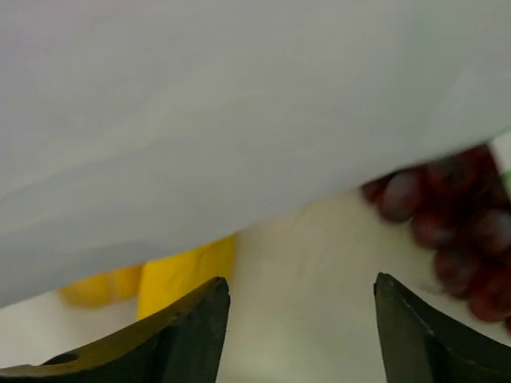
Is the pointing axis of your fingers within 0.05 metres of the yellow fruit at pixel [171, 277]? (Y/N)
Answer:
N
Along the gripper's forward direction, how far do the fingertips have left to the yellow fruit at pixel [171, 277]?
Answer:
Close to 0.04 metres.
